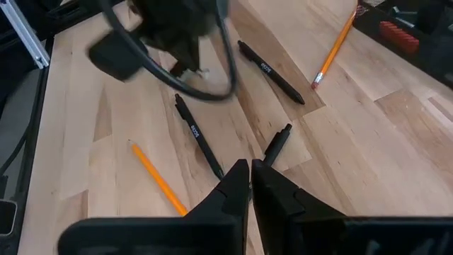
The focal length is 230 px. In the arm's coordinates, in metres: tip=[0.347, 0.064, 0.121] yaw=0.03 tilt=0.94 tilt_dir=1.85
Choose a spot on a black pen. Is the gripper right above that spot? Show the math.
Black pen: pixel (248, 52)
Where the gripper would land: (285, 216)
Offset right in the picture: about -0.025 m
Offset up in the picture: about 0.215 m
Picture right, in the arm's axes = (cos(yaw), sin(yaw)) = (cos(0.03), sin(0.03)) = (1.000, 0.030)
Picture up, in the arm's axes = (-sin(yaw), cos(yaw)) = (-0.030, 1.000)
Move = offset right * picture right + offset up * picture up = -0.025 * (1.000, 0.030) + 0.215 * (-0.030, 1.000) = (-0.031, 0.214) m
New position = tip + move = (0.347, 0.064) + (-0.031, 0.214) = (0.316, 0.278) m
Length of the move = sqrt((-0.031)^2 + 0.214^2) = 0.216 m
Lined up (within 0.02 m)? 0.216 >= 0.02, so no
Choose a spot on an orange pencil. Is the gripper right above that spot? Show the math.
Orange pencil: pixel (170, 195)
Where the gripper would land: (285, 216)
Offset right in the picture: about -0.119 m
Offset up in the picture: about 0.027 m
Picture right, in the arm's axes = (cos(yaw), sin(yaw)) = (cos(0.03), sin(0.03)) = (1.000, 0.030)
Picture up, in the arm's axes = (-sin(yaw), cos(yaw)) = (-0.030, 1.000)
Move = offset right * picture right + offset up * picture up = -0.119 * (1.000, 0.030) + 0.027 * (-0.030, 1.000) = (-0.120, 0.023) m
New position = tip + move = (0.347, 0.064) + (-0.120, 0.023) = (0.227, 0.087) m
Length of the move = sqrt((-0.120)^2 + 0.023^2) = 0.122 m
Lined up (within 0.02 m)? 0.122 >= 0.02, so no
